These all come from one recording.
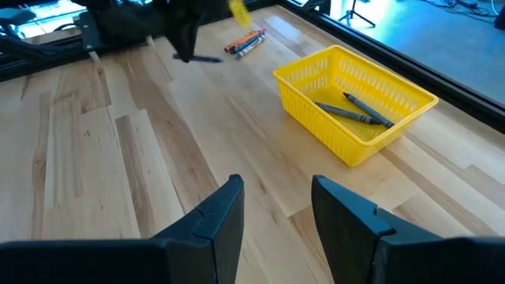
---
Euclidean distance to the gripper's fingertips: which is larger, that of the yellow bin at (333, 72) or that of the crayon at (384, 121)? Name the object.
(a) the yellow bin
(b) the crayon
(a)
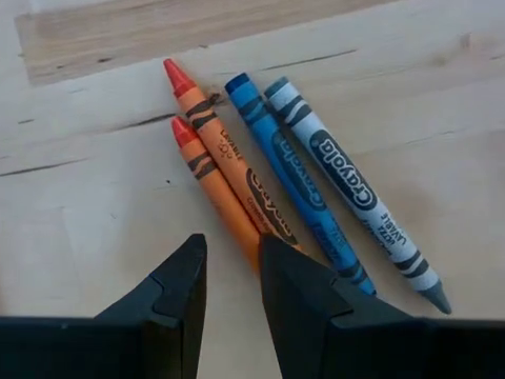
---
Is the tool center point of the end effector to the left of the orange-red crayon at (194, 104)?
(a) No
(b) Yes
(a)
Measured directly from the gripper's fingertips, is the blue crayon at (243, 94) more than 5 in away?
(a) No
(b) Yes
(a)
